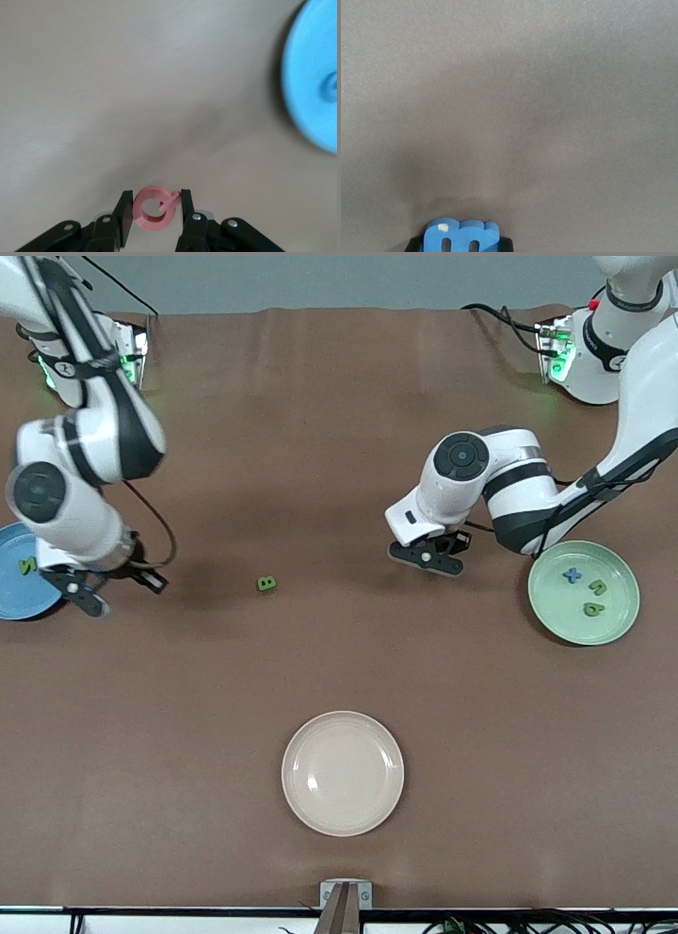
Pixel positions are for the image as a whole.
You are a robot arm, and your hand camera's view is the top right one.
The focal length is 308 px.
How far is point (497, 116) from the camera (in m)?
0.143
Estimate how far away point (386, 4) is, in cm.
13.1
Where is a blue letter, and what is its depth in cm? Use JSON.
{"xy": [461, 243], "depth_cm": 14.7}
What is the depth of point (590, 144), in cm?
14.8
